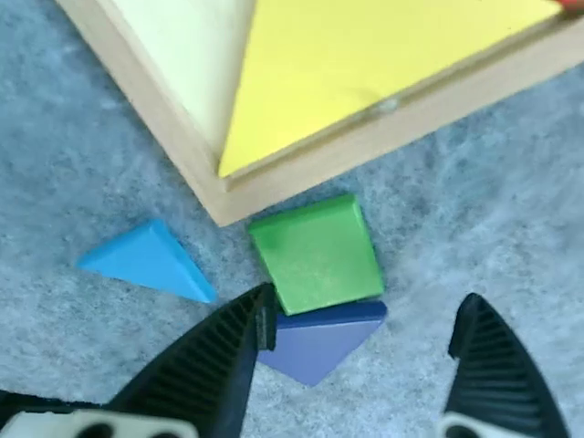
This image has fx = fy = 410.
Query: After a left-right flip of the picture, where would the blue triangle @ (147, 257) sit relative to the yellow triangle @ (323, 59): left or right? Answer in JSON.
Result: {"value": "right"}
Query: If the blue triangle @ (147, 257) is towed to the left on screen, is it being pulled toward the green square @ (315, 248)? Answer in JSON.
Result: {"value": "no"}
